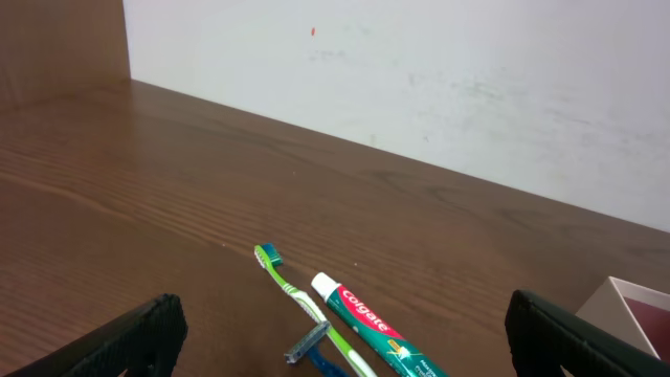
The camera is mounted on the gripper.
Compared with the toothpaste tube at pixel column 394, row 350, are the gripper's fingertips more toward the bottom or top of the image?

The gripper's fingertips are closer to the top edge than the toothpaste tube at pixel column 394, row 350.

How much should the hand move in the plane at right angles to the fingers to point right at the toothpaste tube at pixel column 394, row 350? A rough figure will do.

Move 4 cm to the right and 15 cm down.

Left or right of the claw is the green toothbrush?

Easy: left.

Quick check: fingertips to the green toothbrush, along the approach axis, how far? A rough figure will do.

The green toothbrush: 19 cm.

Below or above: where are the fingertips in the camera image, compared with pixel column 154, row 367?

The fingertips appear above pixel column 154, row 367 in the camera image.

